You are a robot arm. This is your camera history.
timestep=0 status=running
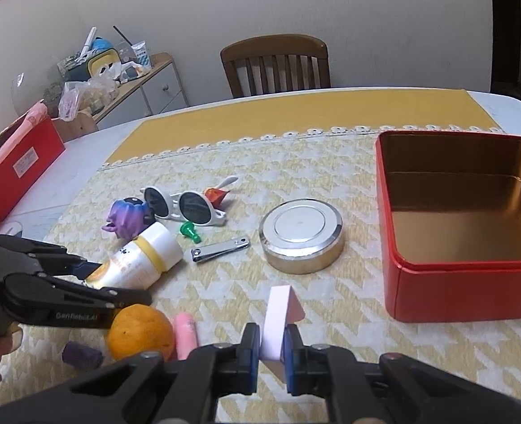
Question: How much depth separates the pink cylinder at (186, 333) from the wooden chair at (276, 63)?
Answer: By about 92.0 centimeters.

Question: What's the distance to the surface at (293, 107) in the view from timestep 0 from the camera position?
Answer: Somewhere near 56.1 centimeters.

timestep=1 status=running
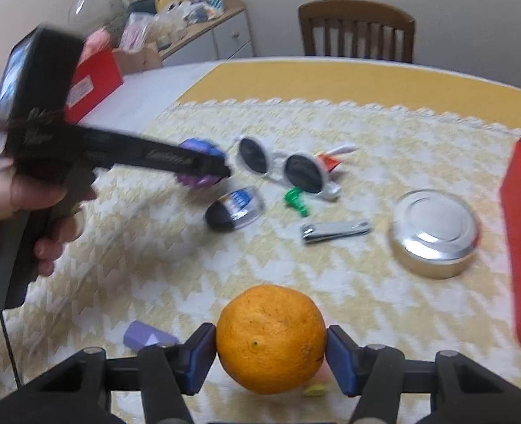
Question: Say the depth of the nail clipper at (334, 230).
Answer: It's 26.3 centimeters away.

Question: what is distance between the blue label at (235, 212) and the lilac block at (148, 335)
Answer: Looks like 12.7 centimeters.

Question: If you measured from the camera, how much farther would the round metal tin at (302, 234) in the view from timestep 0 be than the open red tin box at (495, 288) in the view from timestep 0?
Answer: 10.6 centimeters.

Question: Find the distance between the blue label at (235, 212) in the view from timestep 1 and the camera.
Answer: Somewhere near 28.9 centimeters.

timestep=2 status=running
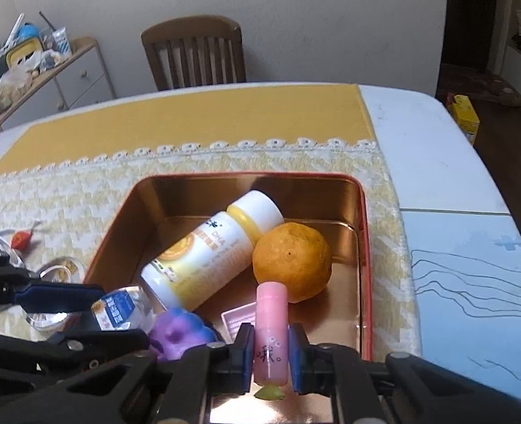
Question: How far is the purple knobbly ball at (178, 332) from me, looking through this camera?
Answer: Roughly 17.3 centimeters.

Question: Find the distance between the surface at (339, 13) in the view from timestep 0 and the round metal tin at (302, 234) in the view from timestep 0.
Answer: Close to 109.9 centimeters.

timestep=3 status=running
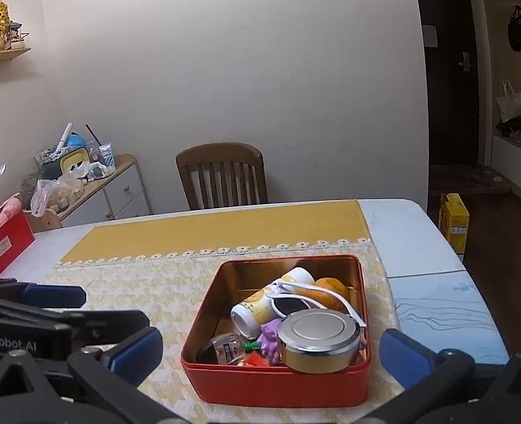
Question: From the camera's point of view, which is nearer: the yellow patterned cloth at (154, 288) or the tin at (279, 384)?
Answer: The tin is the nearer one.

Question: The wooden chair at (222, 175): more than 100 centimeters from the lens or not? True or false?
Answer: True.

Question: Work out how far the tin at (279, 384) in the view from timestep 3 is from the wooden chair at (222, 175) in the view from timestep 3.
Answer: About 118.1 centimeters.

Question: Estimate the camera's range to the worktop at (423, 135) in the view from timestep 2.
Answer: 38.2 centimeters.

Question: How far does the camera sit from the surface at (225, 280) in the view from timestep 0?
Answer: I'd estimate 29.6 centimeters.

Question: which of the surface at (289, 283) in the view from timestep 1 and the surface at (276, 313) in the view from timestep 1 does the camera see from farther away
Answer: Looks like the surface at (289, 283) in the view from timestep 1.

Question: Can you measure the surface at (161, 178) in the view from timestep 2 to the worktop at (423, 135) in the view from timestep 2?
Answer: Around 31.6 centimeters, point to point.

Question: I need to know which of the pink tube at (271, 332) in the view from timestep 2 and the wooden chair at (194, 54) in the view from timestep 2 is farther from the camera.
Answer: That's the wooden chair.

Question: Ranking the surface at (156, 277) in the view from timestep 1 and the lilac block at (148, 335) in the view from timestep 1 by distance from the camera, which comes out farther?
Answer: The surface at (156, 277) in the view from timestep 1 is more distant.

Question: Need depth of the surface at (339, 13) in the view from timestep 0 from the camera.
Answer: I'd estimate 104.9 centimeters.

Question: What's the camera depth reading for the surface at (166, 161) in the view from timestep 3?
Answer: The camera is 144.7 centimeters from the surface at (166, 161) in the view from timestep 3.

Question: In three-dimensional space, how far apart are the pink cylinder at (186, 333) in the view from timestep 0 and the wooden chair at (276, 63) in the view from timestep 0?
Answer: Roughly 113.0 centimeters in a straight line.

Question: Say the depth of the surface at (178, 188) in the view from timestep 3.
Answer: Roughly 150.0 centimeters from the viewpoint.

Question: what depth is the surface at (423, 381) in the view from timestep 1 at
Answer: Looks like 7.5 centimeters.

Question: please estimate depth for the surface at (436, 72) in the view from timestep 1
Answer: Roughly 48.1 centimeters from the viewpoint.

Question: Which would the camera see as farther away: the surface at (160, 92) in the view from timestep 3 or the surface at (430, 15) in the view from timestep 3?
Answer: Farther: the surface at (430, 15) in the view from timestep 3

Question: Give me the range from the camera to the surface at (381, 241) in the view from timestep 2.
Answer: 27.1 centimeters or so.

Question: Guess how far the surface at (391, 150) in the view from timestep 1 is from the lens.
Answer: Depth: 34.0 centimeters.

